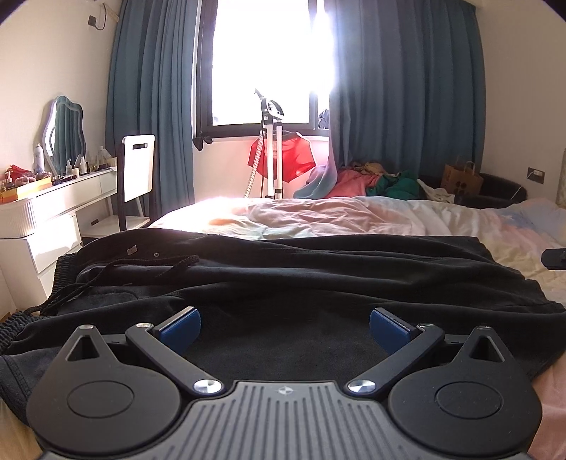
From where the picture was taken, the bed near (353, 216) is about 76 cm away.
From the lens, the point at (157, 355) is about 7 cm away.
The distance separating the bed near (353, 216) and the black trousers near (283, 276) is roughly 47 cm.
